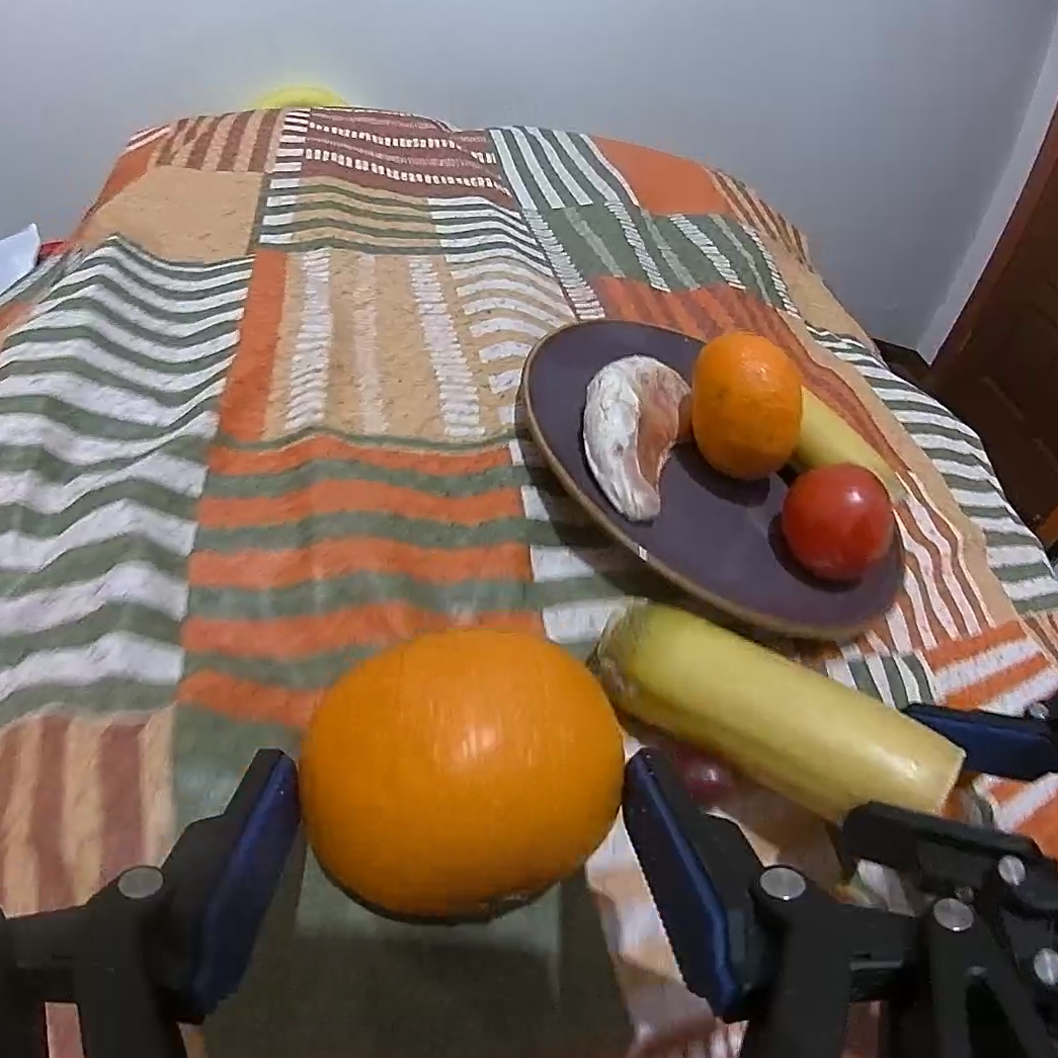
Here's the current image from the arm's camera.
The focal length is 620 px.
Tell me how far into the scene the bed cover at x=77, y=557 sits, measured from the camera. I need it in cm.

about 17.7 centimeters

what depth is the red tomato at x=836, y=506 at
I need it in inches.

about 8.2 inches

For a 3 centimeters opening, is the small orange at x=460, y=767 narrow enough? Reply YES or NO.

NO

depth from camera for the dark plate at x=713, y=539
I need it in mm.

about 233 millimeters

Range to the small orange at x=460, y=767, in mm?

about 100 millimeters

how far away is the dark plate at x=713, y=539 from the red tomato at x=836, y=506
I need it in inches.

about 2.1 inches

